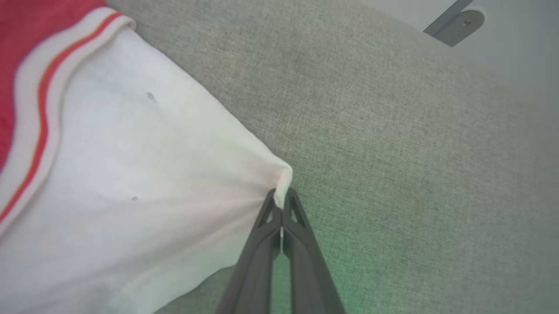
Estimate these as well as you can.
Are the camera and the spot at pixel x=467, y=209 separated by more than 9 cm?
yes

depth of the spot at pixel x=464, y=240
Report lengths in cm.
13.4 cm

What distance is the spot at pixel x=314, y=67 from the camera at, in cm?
13.2 cm

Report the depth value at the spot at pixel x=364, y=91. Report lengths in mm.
135 mm

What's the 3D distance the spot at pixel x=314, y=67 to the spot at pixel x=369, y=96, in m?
0.039 m

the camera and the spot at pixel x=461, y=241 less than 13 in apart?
yes

